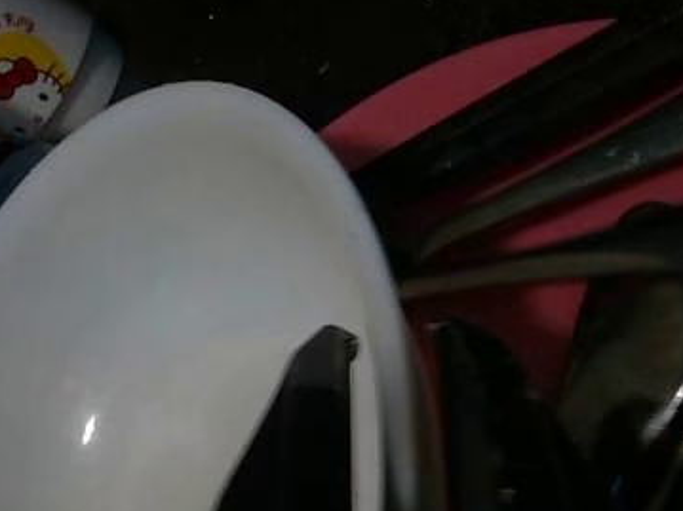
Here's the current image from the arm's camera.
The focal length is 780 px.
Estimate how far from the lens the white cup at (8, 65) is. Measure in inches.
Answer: 14.4 in.
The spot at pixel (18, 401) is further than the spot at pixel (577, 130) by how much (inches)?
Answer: 0.9 in.
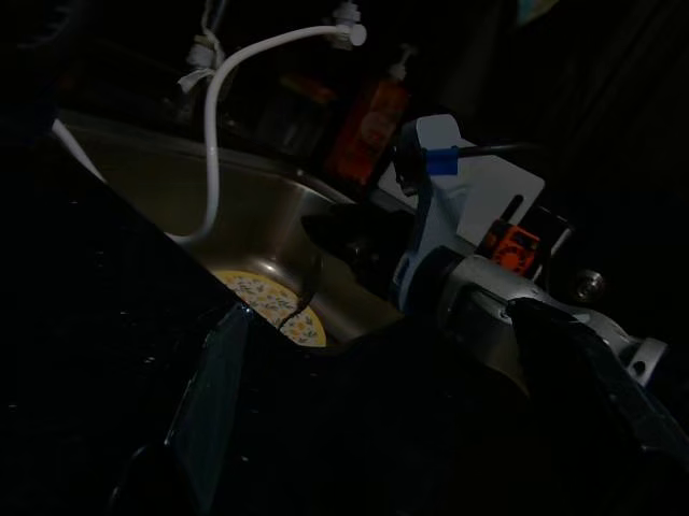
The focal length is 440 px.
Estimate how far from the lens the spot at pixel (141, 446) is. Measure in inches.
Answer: 2.4 in.
